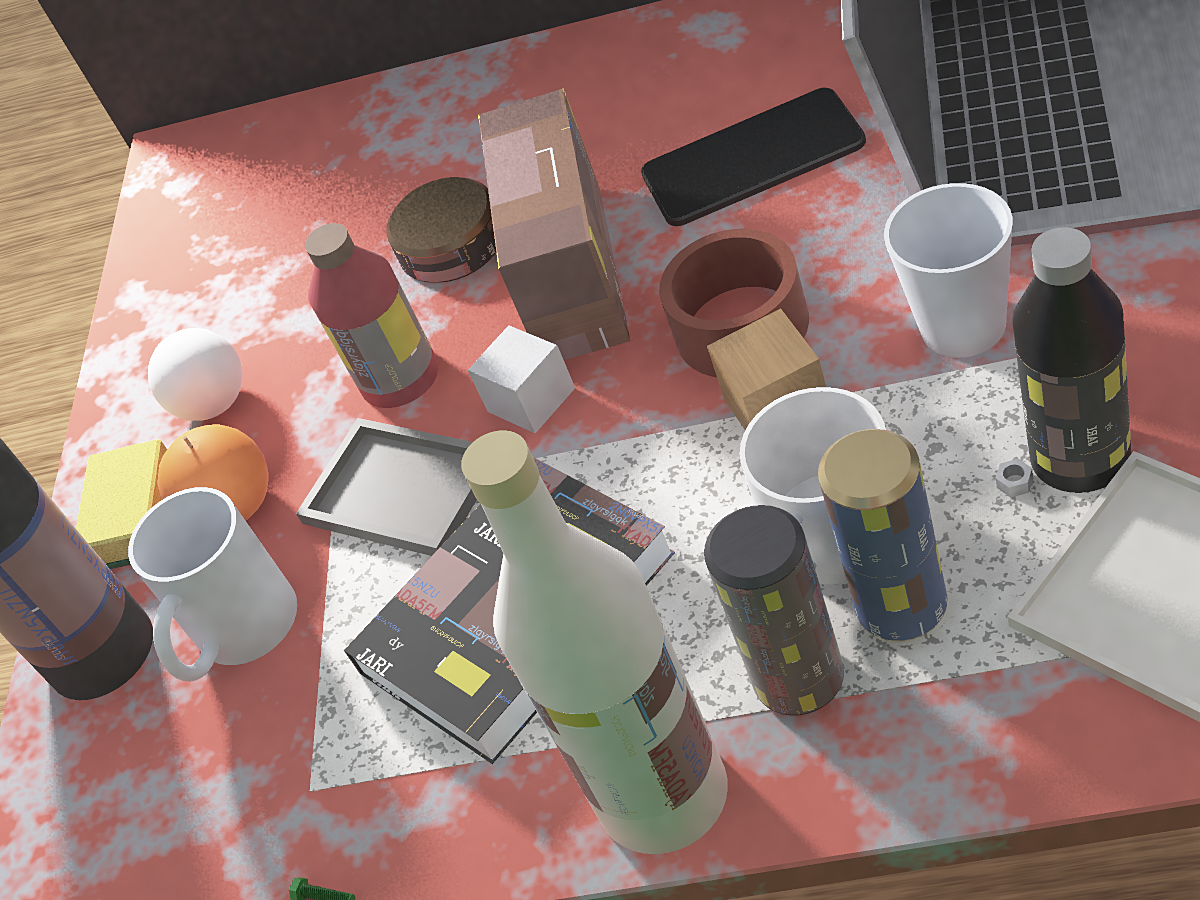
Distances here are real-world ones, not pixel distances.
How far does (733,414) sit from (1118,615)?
0.288m

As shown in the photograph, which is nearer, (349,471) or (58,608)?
(58,608)

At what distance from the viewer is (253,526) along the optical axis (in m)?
1.171

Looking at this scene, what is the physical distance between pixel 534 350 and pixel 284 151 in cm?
41.4

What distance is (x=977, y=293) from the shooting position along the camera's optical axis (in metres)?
1.044

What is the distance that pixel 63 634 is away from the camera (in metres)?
1.062

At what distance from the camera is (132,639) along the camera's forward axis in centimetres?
110.7

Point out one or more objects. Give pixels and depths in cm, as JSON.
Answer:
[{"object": "laptop", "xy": [1040, 104], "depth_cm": 120.7}, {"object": "mug", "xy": [217, 594], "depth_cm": 104.5}]

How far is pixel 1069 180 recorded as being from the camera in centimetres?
115.3

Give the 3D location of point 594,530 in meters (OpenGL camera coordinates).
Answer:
(-0.003, -0.049, -1.051)

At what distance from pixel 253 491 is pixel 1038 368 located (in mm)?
521

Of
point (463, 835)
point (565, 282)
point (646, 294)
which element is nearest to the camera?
point (463, 835)

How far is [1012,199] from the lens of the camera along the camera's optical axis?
1156mm

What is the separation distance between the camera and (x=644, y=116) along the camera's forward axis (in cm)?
133.9

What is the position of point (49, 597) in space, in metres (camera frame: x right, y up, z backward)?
(-0.335, -0.090, -1.040)

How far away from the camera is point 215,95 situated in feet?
4.881

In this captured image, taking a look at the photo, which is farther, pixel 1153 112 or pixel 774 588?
pixel 1153 112

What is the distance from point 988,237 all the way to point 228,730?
56.8 cm
